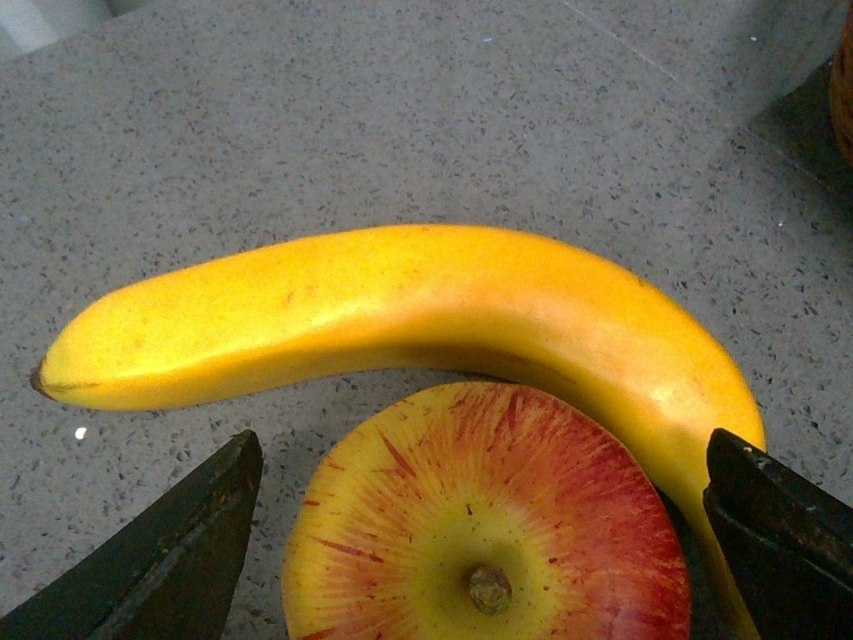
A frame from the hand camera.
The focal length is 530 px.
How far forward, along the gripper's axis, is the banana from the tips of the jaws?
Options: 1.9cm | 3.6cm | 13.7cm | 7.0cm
3.6cm
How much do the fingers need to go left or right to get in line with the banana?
1.2cm to the right
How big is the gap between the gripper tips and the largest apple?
2.2cm
